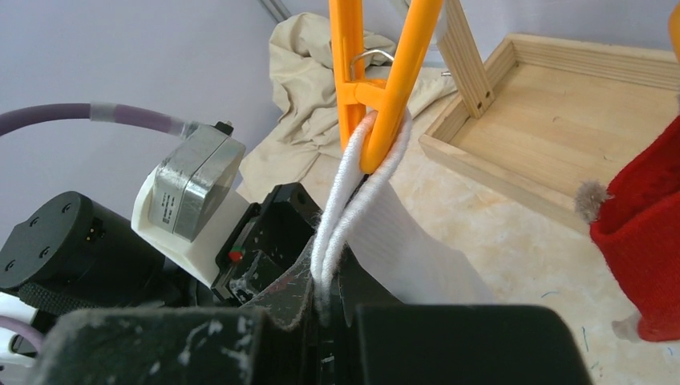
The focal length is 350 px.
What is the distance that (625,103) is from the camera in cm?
45.7

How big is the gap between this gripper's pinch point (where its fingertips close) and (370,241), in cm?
1.8

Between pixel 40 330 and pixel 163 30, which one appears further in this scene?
pixel 163 30

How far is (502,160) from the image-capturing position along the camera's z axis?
1.679ft

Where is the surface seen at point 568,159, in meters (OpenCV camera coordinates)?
(0.307, -0.048, 0.461)

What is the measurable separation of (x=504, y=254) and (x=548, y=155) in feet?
0.508

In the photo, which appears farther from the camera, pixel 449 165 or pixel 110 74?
pixel 110 74

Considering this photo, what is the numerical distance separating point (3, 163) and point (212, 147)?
672mm

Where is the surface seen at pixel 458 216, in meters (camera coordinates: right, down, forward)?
(0.174, 0.033, 0.511)

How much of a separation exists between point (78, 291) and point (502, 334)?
221 mm

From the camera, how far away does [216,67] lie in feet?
2.607

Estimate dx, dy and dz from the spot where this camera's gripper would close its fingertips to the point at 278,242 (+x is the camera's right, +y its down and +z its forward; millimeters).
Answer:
(-32, 7, 52)

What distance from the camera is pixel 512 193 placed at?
1.527ft

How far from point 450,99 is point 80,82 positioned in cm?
67.9

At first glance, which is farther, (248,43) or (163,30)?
(248,43)

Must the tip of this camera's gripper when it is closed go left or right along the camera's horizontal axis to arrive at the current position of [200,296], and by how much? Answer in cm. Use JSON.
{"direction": "left", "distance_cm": 8.1}

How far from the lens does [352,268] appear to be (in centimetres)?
10.4

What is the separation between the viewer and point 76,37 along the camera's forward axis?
0.611 metres

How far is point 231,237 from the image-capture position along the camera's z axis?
0.191 m

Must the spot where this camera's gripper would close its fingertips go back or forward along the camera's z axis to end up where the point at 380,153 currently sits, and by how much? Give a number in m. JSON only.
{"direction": "back", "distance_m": 0.042}

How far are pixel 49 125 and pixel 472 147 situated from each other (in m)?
0.739

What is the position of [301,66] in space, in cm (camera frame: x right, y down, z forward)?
(-8.8, -29.2, 79.1)

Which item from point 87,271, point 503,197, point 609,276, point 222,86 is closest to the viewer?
point 87,271

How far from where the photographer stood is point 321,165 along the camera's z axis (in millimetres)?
725

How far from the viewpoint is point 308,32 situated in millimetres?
742

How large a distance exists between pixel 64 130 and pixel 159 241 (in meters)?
0.644

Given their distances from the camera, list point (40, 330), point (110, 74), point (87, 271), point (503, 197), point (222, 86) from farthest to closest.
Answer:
point (222, 86)
point (110, 74)
point (503, 197)
point (40, 330)
point (87, 271)
